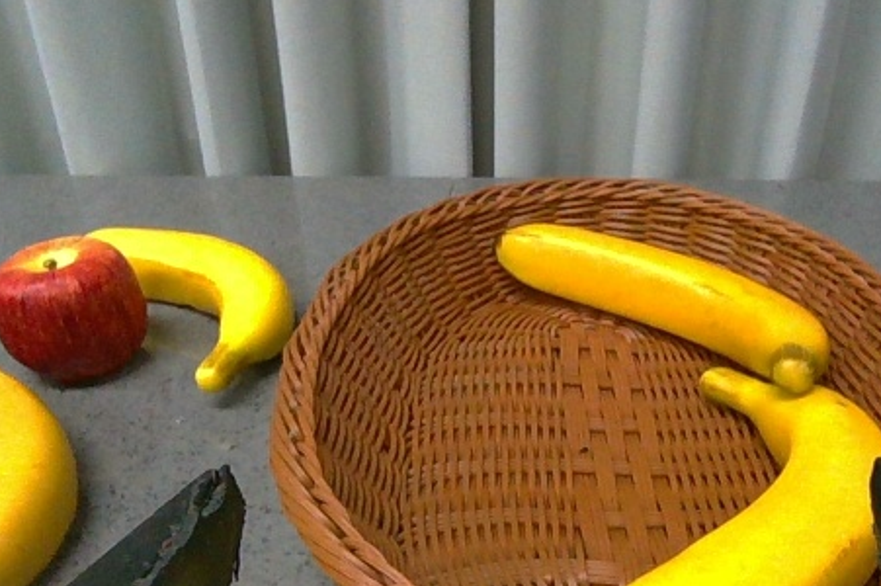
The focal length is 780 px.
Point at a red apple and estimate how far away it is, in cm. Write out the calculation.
Pixel: (67, 305)
Opposite edges: (45, 240), (91, 379)
Size in pixels = sqrt((91 - 45)^2 + (379 - 240)^2) = 146 px
True size ≈ 7.5 cm
Depth = focal length * true size / size in pixels = 780 * 7.5 / 146 = 40.1 cm
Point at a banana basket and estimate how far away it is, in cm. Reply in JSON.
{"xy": [493, 450], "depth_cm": 33.1}
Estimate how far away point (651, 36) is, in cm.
60.5
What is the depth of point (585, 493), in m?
0.31
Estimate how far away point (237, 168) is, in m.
0.67
